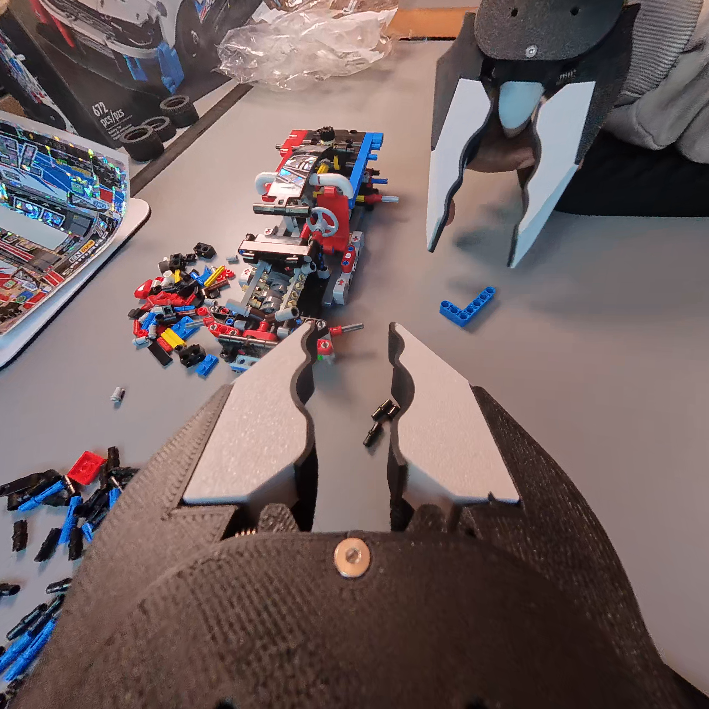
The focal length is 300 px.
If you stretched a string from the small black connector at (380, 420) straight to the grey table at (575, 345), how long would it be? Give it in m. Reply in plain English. The direct distance between the small black connector at (380, 420) and the grey table at (575, 345) works out to 0.142 meters.
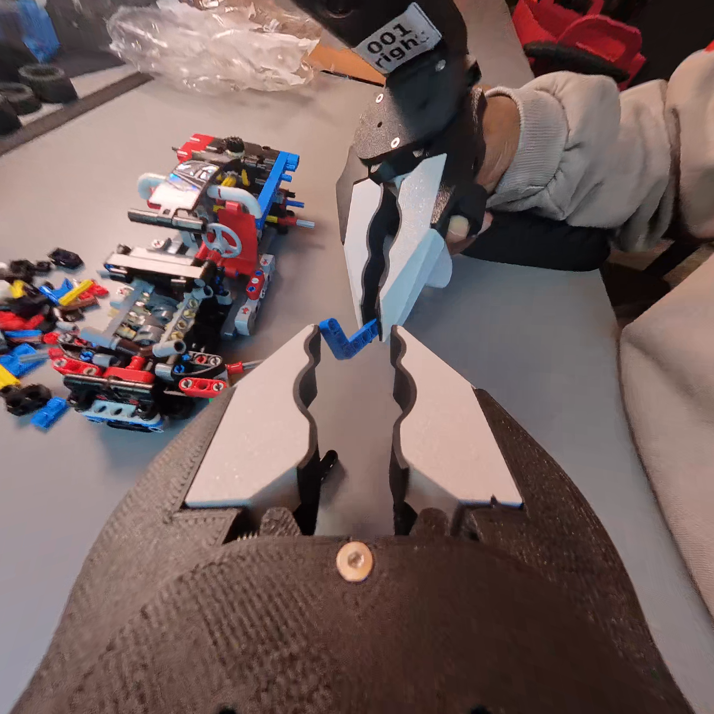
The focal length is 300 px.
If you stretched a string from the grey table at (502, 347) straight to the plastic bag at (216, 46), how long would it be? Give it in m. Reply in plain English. The direct distance between the grey table at (502, 347) and the plastic bag at (216, 46) works out to 0.467 meters.
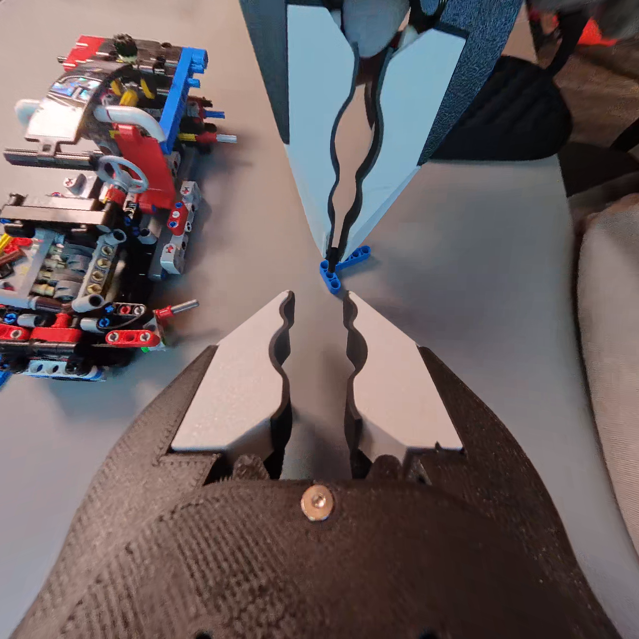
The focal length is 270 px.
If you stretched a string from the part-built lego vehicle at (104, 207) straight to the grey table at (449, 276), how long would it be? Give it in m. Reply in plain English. The direct distance between the part-built lego vehicle at (104, 207) and the grey table at (449, 276) works out to 0.218 meters.
